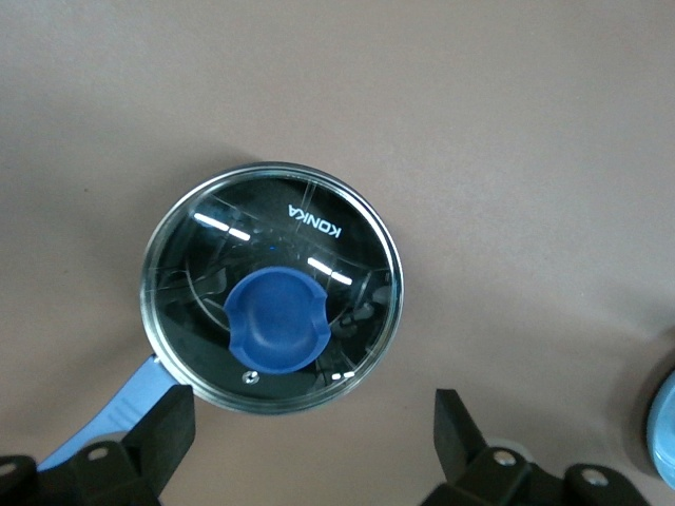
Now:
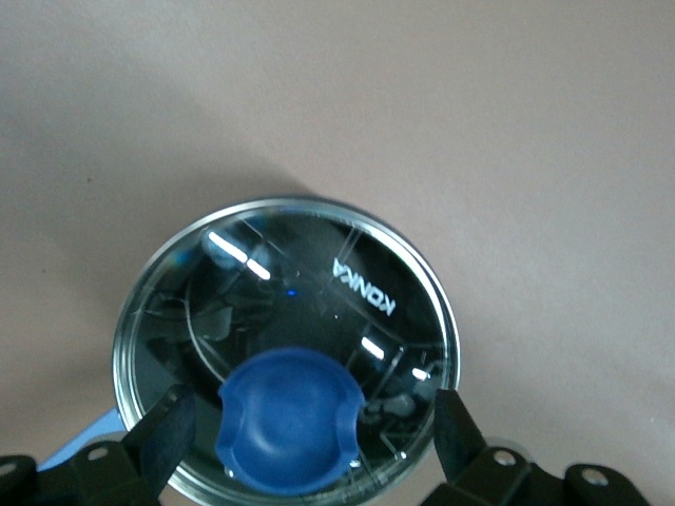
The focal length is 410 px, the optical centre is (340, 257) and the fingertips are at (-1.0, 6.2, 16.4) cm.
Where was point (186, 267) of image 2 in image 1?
[180, 244]
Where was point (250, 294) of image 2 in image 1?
[237, 255]
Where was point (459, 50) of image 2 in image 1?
[362, 24]
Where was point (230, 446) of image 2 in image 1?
[240, 346]
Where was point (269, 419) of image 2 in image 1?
[264, 323]
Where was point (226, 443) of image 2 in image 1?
[237, 344]
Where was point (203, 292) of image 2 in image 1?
[199, 262]
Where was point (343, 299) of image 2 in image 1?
[312, 244]
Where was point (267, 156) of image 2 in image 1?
[225, 141]
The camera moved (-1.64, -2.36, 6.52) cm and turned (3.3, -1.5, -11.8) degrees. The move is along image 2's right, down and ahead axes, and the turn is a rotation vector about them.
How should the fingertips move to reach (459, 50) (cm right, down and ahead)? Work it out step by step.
Same point in image 1: (362, 24)
Lens distortion: small
Without the rotation = (362, 24) rotated by (-3.3, 1.5, 11.8) degrees = (415, 64)
Shift in x = 415 - 459 = -44 px
Pixels from centre = 415 - 340 = 75 px
Depth = (focal length * move right - pixels from centre * move ahead) / shift = (410 * (-1.64) - 75 * 6.52) / (-44) = (-672.4 - 489) / (-44) = -1161.4 / (-44) = 26.4 cm
Right of the camera ~ 7.7 cm
Down from the camera ~ -13.5 cm
Offset = (right, down, depth) - fingertips = (7.7, -13.5, 26.4) - (-1.0, 6.2, 16.4) = (8.7, -19.7, 10.0) cm
Between the fingers? no
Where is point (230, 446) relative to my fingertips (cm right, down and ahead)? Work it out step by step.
Same point in image 1: (240, 346)
Lens distortion: small
Without the rotation = (240, 346) rotated by (-3.3, 1.5, 11.8) degrees = (231, 349)
Shift in y = 349 - 446 = -97 px
Pixels from centre = 349 - 257 = 92 px
Depth = (focal length * move down - pixels from centre * move ahead) / shift = (410 * (-2.36) - 92 * 6.52) / (-97) = (-967.6 - 599.84) / (-97) = -1567.44 / (-97) = 16.2 cm
Right of the camera = (x - centre x) * depth / focal length = (230 - 340) * 16.2 / 410 = -4.3 cm
Down from the camera = (y - centre y) * depth / focal length = (446 - 257) * 16.2 / 410 = 7.5 cm
Offset = (right, down, depth) - fingertips = (-4.3, 7.5, 16.2) - (-1.0, 6.2, 16.4) = (-3.3, 1.3, -0.2) cm
Between the fingers? maybe
